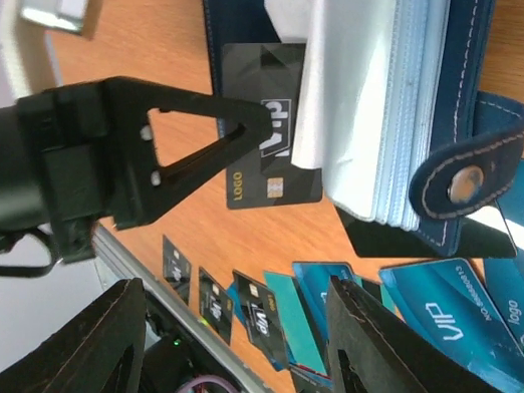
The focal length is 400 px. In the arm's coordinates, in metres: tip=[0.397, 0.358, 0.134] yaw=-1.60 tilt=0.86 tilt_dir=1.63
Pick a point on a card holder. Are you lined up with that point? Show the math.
Card holder: pixel (458, 159)
Spot straight below the gripper: (422, 169)
Error right in the picture ~ 0.022 m
Error up in the picture ~ 0.029 m
Picture right, in the arm's axes = (cos(yaw), sin(yaw)) = (cos(-1.60), sin(-1.60)) = (-0.029, -1.000)
Picture up, in the arm's axes = (-sin(yaw), cos(yaw)) = (1.000, -0.029)
Move = error right * picture right + error up * picture up = 0.022 * (-0.029, -1.000) + 0.029 * (1.000, -0.029) = (0.028, -0.023) m
Target = tip + move = (0.397, 0.358) + (0.028, -0.023) = (0.425, 0.335) m
Length of the move = sqrt(0.028**2 + (-0.023)**2) = 0.036 m
Lined up (within 0.02 m)? 0.036 >= 0.02, so no
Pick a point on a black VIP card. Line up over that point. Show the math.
Black VIP card: pixel (261, 72)
Spot straight below the gripper: (422, 169)
Error right in the picture ~ -0.086 m
Error up in the picture ~ 0.018 m
Picture right, in the arm's axes = (cos(yaw), sin(yaw)) = (cos(-1.60), sin(-1.60)) = (-0.029, -1.000)
Picture up, in the arm's axes = (-sin(yaw), cos(yaw)) = (1.000, -0.029)
Move = error right * picture right + error up * picture up = -0.086 * (-0.029, -1.000) + 0.018 * (1.000, -0.029) = (0.020, 0.085) m
Target = tip + move = (0.397, 0.358) + (0.020, 0.085) = (0.417, 0.443) m
Length of the move = sqrt(0.020**2 + 0.085**2) = 0.087 m
Lined up to begin with (within 0.02 m)? 0.087 >= 0.02, so no
